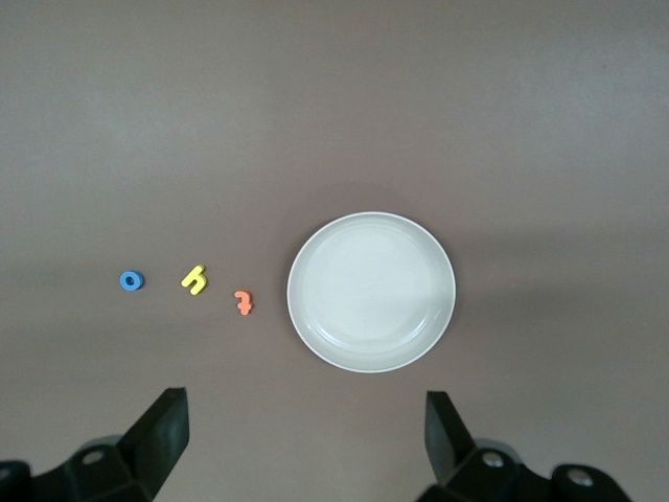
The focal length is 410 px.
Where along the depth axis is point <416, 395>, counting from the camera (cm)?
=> 52.7 centimeters
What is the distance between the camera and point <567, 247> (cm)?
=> 48.5 centimeters
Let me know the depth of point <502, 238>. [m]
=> 0.484 meters
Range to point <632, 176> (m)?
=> 0.468 meters
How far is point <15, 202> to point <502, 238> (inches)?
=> 23.1 inches
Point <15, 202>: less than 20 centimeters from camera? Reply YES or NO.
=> NO
